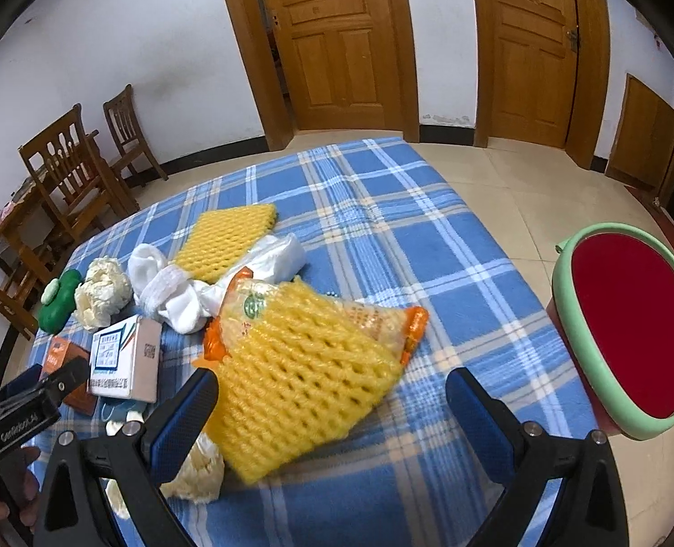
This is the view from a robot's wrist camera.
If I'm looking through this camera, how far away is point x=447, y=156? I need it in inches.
54.3
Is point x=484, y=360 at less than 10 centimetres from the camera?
no
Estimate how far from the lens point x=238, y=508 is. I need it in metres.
0.095
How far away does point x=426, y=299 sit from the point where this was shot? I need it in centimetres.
16.1
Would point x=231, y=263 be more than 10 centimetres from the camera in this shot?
yes
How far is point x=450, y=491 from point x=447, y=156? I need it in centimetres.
160.4
